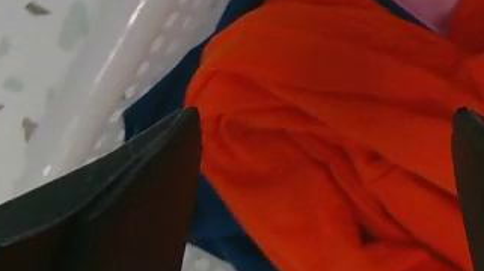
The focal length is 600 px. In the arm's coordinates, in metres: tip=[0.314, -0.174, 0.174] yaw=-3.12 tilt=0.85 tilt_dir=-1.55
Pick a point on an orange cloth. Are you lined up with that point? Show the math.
Orange cloth: pixel (326, 97)
Spot straight below the gripper: (326, 98)
Error right in the image ≈ 0.001 m
Error up in the image ≈ 0.001 m
Image right, in the arm's axes = (cos(yaw), sin(yaw)) = (cos(-3.12), sin(-3.12)) = (-1.000, -0.022)
Image up, in the arm's axes = (-sin(yaw), cos(yaw)) = (0.022, -1.000)
Move = error right × image right + error up × image up = 0.001 × (-1.000, -0.022) + 0.001 × (0.022, -1.000) = (-0.001, -0.001) m
Goal = tip + move = (0.314, -0.174) + (-0.001, -0.001) = (0.313, -0.175) m
Distance to move = √((-0.001)² + (-0.001)²) = 0.001 m
Lined up (within 0.02 m)? 0.001 < 0.02, so yes
